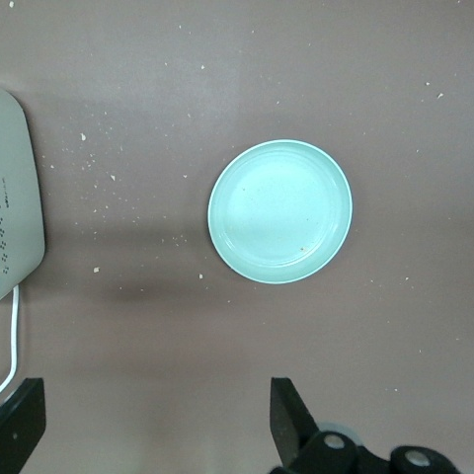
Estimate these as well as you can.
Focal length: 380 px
What lateral correction lines the TCP up with the blue plate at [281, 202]? Tell me briefly. -> Best guess: 148 mm right.
Can you tell how far the blue plate is from the camera? Tell me briefly. -> Approximately 536 mm.
